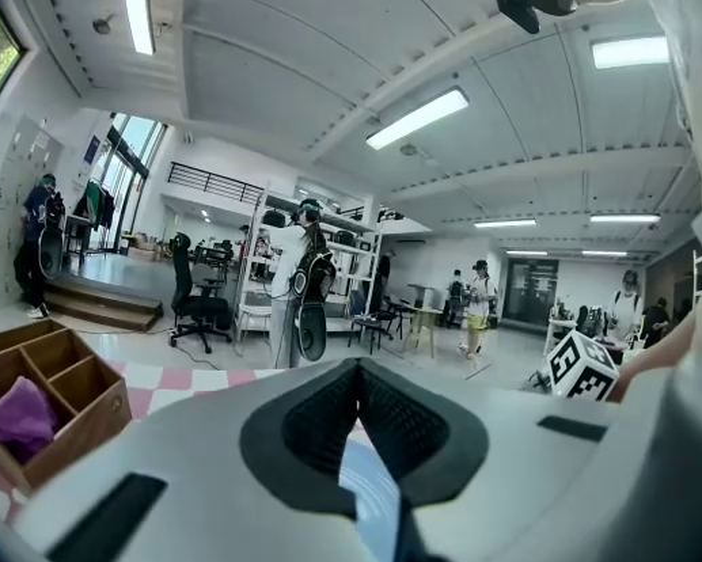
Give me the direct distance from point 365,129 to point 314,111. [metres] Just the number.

0.69

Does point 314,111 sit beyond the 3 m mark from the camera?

No.

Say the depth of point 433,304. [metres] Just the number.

5.14

